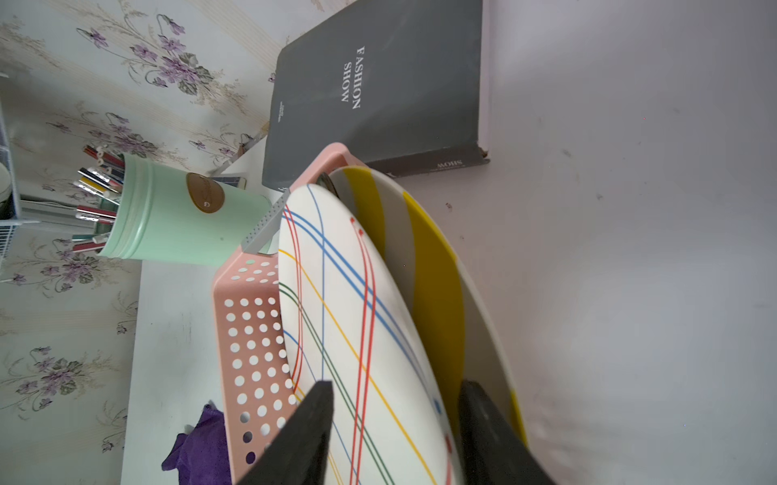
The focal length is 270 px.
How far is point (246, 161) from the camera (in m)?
0.458
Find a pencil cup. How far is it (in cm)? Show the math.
Pixel: (184, 218)
Endpoints: (176, 261), (199, 175)
Size in pixels = √((199 − 176)² + (261 − 175)²) = 89 px
Physical size ≈ 9.9 cm
Distance = focal length × physical size / size in pixels = 270 × 9.9 / 89 = 30.0 cm
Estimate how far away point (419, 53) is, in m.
0.229
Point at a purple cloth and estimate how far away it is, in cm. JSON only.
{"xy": [198, 455], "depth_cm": 35.2}
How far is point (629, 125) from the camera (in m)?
0.176
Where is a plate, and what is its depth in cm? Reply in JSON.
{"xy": [354, 344], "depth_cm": 13.0}
